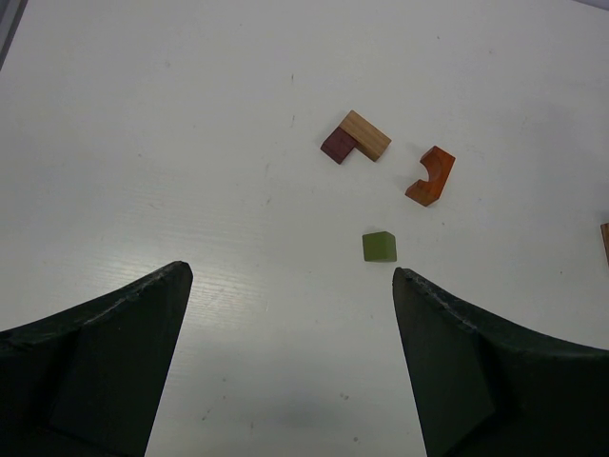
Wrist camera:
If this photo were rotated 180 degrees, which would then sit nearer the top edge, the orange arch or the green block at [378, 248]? The green block
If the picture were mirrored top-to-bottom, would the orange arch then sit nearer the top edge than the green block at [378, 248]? No
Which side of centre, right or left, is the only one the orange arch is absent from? Left
